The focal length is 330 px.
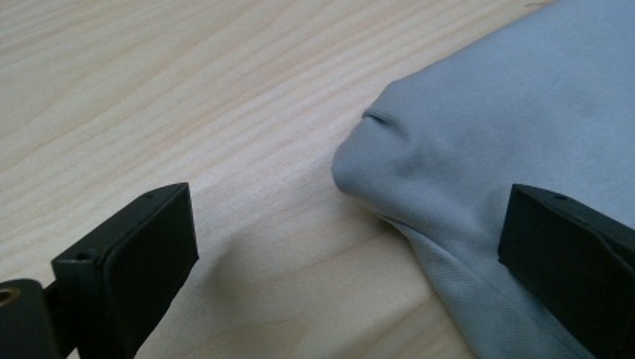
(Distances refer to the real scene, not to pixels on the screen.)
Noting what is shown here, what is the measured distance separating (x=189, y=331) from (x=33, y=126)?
0.11 m

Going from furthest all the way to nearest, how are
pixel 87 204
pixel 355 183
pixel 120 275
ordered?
pixel 87 204 → pixel 355 183 → pixel 120 275

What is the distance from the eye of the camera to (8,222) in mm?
113

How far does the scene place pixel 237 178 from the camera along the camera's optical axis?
0.12 metres

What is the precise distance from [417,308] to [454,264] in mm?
19

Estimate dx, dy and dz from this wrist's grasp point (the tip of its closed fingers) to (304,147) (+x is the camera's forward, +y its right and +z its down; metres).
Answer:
(0.005, -0.014, -0.019)

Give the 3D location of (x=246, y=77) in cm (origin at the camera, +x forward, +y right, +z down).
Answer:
(13.4, -2.9, -4.2)

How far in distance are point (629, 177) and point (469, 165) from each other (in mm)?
47

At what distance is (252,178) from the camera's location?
0.12 m

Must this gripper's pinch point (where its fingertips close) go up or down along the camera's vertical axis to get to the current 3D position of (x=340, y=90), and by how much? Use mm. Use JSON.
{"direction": "up", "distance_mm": 43}

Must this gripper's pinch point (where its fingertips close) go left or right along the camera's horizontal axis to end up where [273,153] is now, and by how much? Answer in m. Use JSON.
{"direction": "left", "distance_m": 0.026}

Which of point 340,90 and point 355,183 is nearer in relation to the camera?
point 355,183

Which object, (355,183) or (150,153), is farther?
(150,153)

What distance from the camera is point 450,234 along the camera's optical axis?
0.09 meters

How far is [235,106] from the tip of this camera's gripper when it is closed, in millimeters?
57

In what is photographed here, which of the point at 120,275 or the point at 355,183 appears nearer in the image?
the point at 120,275

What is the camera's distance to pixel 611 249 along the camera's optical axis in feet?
0.20

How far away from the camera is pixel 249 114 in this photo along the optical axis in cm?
12.6

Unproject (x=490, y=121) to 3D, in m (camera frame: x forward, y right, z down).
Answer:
(0.101, 0.054, -0.018)

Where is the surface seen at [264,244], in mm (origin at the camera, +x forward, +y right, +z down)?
(106, -17, 21)

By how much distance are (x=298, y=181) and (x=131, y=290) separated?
6.2 centimetres

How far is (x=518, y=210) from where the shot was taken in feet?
0.27

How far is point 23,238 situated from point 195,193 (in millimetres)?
60

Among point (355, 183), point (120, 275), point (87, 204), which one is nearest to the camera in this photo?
point (120, 275)

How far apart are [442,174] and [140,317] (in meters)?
0.08

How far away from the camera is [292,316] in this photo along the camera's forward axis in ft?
0.32

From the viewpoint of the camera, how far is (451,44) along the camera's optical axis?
0.437 ft
